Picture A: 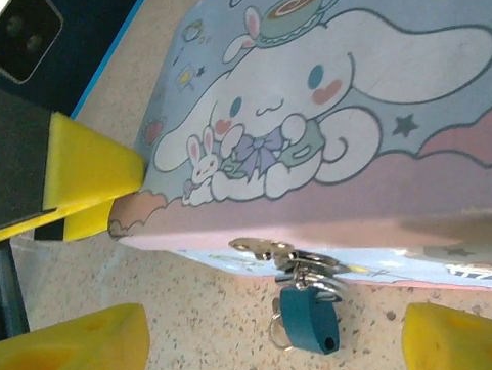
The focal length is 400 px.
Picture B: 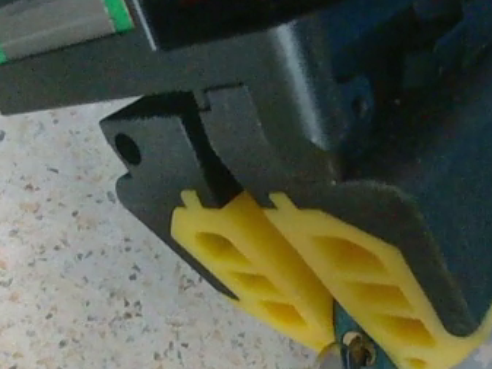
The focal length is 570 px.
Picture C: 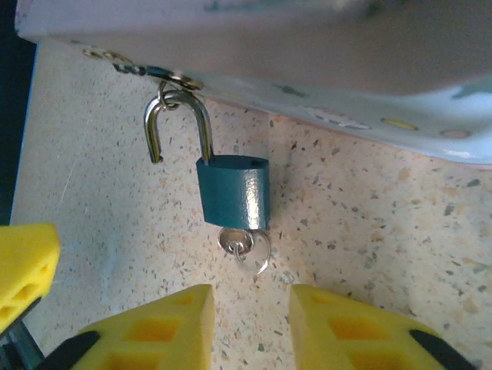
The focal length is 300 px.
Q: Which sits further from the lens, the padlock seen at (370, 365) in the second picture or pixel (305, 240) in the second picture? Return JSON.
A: {"value": "padlock seen at (370, 365) in the second picture"}
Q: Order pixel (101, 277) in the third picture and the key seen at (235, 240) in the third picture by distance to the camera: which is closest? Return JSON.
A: {"value": "key seen at (235, 240) in the third picture"}
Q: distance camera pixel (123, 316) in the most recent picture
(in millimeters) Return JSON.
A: {"value_mm": 71}
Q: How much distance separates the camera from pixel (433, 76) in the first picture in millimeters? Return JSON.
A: {"value_mm": 84}
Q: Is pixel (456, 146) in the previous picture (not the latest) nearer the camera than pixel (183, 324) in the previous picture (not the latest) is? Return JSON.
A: {"value": true}
